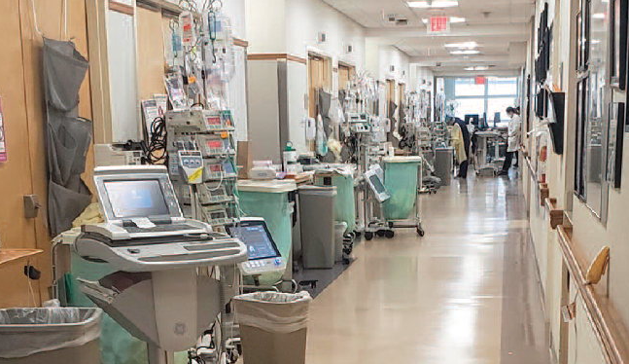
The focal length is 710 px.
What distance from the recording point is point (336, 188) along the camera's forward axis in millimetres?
7057

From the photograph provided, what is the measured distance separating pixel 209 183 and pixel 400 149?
940cm

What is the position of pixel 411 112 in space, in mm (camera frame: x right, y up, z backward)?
(2272, 1625, -16512)

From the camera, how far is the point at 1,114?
3.70 m

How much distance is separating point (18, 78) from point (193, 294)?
1.65 meters

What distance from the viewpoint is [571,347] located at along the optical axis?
321cm

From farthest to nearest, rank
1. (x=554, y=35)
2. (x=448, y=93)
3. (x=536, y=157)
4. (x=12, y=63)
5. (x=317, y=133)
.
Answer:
(x=448, y=93) > (x=317, y=133) > (x=536, y=157) > (x=554, y=35) > (x=12, y=63)

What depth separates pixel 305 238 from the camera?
6.58 m

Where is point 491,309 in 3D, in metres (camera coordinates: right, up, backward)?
(1.32, -0.94, -5.26)

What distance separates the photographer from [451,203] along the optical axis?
11.3 m

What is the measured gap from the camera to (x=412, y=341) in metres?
4.51

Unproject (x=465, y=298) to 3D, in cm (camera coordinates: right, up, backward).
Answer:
(119, -92, -557)

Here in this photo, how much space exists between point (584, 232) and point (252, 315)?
1.66 m

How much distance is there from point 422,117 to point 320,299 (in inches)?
500

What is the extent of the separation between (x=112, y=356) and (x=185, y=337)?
0.68m

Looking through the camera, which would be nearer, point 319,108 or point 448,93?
point 319,108

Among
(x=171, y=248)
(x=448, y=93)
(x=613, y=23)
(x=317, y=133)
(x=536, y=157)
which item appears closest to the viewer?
(x=613, y=23)

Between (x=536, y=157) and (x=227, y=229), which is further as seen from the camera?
(x=536, y=157)

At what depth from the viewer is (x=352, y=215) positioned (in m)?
7.66

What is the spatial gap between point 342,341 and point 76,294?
1681 mm

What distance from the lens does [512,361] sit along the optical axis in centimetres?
412

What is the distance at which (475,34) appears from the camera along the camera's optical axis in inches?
510

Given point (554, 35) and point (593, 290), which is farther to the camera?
point (554, 35)
